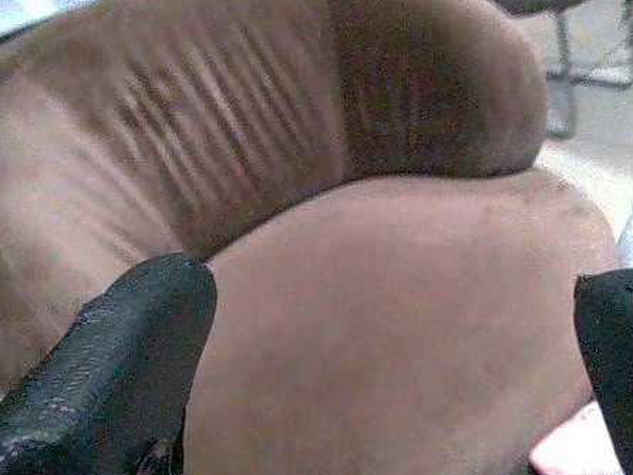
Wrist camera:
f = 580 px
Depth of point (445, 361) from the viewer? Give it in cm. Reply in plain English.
The camera is 58.4cm from point (445, 361).
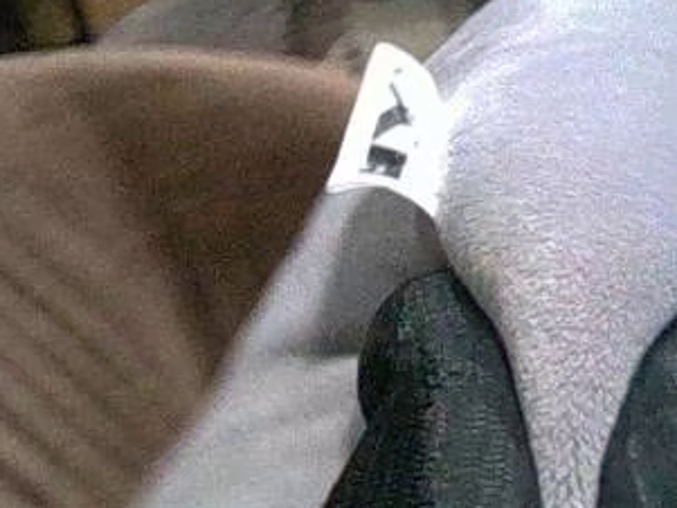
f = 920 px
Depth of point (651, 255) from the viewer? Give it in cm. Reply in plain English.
The camera is 7.5cm from point (651, 255).
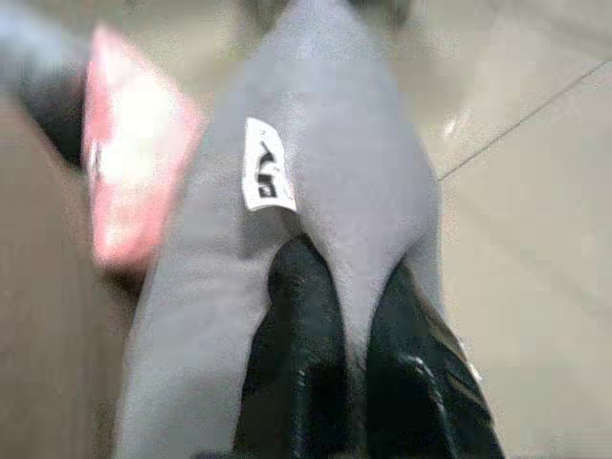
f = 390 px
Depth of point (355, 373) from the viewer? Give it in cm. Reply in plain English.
The camera is 6.1cm from point (355, 373).
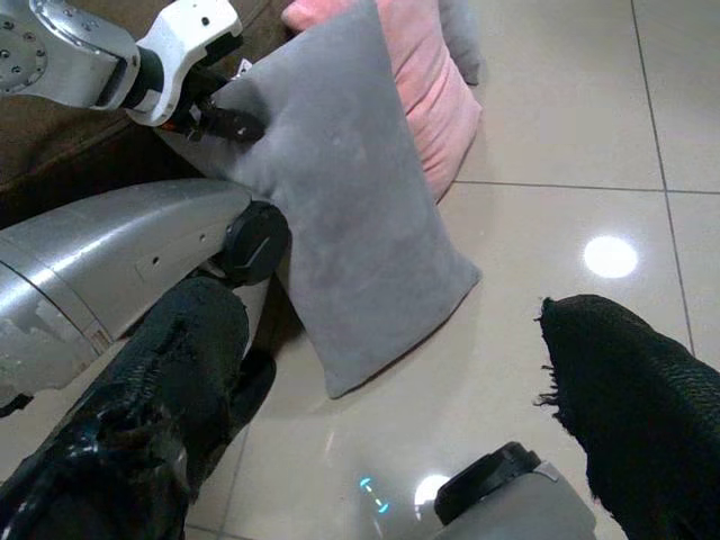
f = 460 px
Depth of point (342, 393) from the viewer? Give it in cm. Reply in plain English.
The camera is 64.8cm from point (342, 393).
